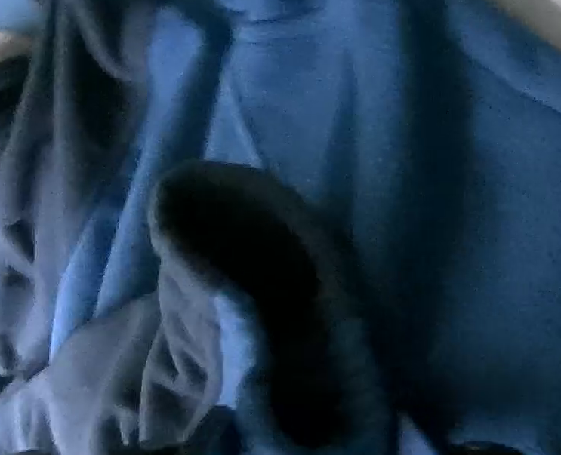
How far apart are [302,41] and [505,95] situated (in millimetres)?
82

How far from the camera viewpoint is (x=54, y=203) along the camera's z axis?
312 millimetres

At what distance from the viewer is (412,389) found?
0.142 meters

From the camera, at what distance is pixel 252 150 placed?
21.9 centimetres

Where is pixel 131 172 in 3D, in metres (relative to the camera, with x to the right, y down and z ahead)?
(-0.077, -0.029, 0.282)

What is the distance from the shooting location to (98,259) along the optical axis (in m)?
0.286

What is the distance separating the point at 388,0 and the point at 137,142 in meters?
0.161

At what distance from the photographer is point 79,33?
26.1 centimetres

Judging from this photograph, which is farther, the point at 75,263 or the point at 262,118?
the point at 75,263

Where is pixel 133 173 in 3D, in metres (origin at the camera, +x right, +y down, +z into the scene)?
(-0.075, -0.029, 0.281)

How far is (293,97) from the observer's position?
0.201m

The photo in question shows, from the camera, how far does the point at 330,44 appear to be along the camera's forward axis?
0.183 metres

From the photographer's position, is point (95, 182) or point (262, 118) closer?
point (262, 118)

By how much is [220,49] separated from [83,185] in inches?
4.20

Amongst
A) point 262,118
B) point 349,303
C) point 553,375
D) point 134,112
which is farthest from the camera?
point 134,112

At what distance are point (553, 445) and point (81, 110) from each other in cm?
25.7

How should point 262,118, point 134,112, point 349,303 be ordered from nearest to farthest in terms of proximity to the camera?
point 349,303, point 262,118, point 134,112

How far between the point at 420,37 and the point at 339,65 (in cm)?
3.4

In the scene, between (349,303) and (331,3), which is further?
(331,3)

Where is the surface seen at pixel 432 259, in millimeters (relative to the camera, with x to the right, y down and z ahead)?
(41, 8, 147)

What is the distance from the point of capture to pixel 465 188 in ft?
0.474

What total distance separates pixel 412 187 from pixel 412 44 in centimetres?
4.2

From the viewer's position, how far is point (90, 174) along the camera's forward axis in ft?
0.933
